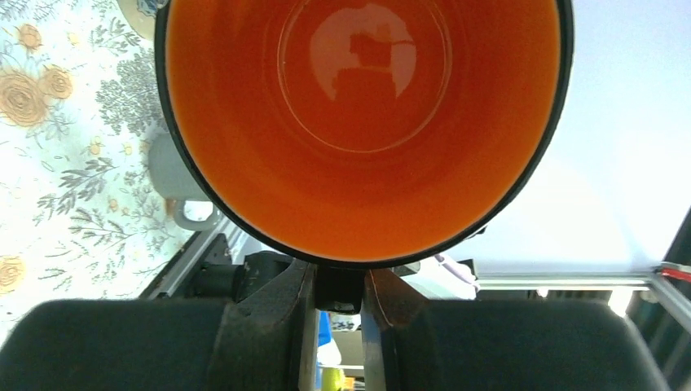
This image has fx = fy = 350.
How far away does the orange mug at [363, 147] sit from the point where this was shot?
About 13.9 cm.
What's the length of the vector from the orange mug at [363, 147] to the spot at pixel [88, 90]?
About 35.2 cm.
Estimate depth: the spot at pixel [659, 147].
About 69.7 cm.
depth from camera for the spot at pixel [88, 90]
About 35.0 cm.
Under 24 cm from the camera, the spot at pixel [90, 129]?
No.
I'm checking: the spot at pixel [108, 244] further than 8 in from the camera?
Yes.
